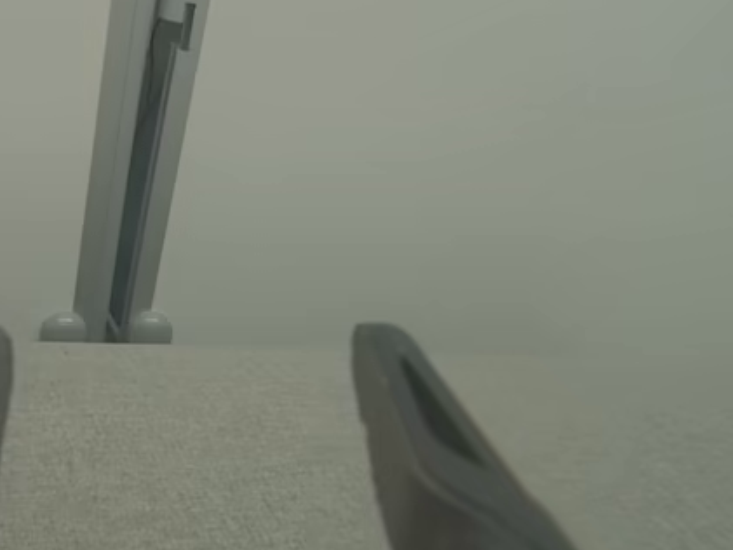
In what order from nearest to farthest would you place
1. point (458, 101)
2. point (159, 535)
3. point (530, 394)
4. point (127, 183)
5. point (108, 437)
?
point (159, 535), point (108, 437), point (530, 394), point (127, 183), point (458, 101)

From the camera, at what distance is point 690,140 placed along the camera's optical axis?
0.845m

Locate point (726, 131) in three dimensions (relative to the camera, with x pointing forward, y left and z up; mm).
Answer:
(856, -323, 131)

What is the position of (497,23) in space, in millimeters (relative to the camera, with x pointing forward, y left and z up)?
(722, -102, 202)

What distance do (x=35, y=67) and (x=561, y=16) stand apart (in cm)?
42.4

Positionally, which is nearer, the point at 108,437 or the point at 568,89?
the point at 108,437

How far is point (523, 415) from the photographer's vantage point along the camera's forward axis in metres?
0.442

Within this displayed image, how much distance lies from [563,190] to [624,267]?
4.61 inches

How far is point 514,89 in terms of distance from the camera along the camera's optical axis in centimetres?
75.4

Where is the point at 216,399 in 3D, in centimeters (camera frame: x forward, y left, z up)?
(38.3, 6.7, -5.6)

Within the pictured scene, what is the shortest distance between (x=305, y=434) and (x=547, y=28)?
0.492 meters

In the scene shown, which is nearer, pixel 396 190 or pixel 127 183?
pixel 127 183

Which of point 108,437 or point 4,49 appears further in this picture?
point 4,49

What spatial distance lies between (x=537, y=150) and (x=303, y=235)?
0.217 metres

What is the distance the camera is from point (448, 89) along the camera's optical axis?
2.400 ft

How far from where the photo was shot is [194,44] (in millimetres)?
634

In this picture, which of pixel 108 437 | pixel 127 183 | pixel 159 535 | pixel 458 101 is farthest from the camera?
pixel 458 101

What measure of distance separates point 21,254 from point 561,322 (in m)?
0.522

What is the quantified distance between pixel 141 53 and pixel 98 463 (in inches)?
15.56

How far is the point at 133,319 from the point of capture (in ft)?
2.347

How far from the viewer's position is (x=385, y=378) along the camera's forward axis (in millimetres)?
95

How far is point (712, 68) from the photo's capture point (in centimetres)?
81.9

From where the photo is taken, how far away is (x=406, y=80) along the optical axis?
0.714 metres
